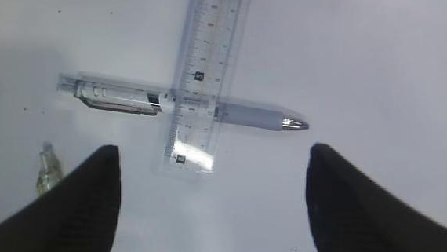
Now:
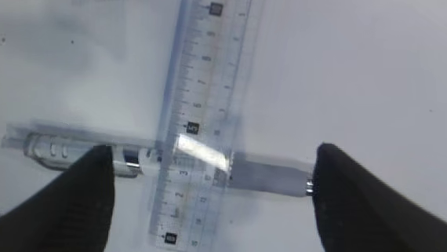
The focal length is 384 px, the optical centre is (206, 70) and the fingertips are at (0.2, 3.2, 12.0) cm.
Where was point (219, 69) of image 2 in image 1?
[219, 33]
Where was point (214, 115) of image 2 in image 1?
[215, 67]
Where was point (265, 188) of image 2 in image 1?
[252, 124]
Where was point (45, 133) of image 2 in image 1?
[88, 80]
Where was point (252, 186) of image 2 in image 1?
[243, 122]
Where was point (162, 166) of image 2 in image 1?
[176, 104]
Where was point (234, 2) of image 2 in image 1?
out of view
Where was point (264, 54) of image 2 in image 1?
[254, 24]
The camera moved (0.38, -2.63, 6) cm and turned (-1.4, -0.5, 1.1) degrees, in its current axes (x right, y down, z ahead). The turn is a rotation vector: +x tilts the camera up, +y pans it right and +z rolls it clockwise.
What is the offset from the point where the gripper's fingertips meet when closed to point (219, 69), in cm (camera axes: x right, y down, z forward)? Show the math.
Same point in image 1: (219, 33)
Lens distortion: small
With the camera's turn undone = (219, 33) rotated by (1.4, 0.5, -1.1) degrees = (222, 23)
Disparity in y = 23 − 69 = -46 px
Pixels from centre = 23 − 70 = -47 px
Depth = (focal length × move down − pixels from centre × move ahead) / disparity = (384 × (-2.63) − (-47) × 6) / (-46) = (-1009.92 − (-282)) / (-46) = -727.92 / (-46) = 15.8 cm
Right of the camera = (x − centre x) × depth / focal length = (219 − 206) × 15.8 / 384 = 0.5 cm
Down from the camera = (y − centre y) × depth / focal length = (69 − 70) × 15.8 / 384 = 0.0 cm
From the fingertips = (right, down, depth) − fingertips = (0.5, 0.0, 15.8) − (0.2, 3.2, 12.0) = (0.3, -3.2, 3.8) cm
Would closing now pinch that exact spot? no
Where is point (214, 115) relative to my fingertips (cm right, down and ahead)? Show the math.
Same point in image 1: (215, 67)
Lens distortion: small
With the camera's turn undone = (215, 67) rotated by (1.4, 0.5, -1.1) degrees = (218, 57)
Disparity in y = 57 − 115 = -58 px
Pixels from centre = 57 − 70 = -13 px
Depth = (focal length × move down − pixels from centre × move ahead) / disparity = (384 × (-2.63) − (-13) × 6) / (-58) = (-1009.92 − (-78)) / (-58) = -931.92 / (-58) = 16.1 cm
Right of the camera = (x − centre x) × depth / focal length = (214 − 206) × 16.1 / 384 = 0.3 cm
Down from the camera = (y − centre y) × depth / focal length = (115 − 70) × 16.1 / 384 = 1.9 cm
From the fingertips = (right, down, depth) − fingertips = (0.3, 1.9, 16.1) − (0.2, 3.2, 12.0) = (0.1, -1.3, 4.1) cm
Would closing now pinch that exact spot? no
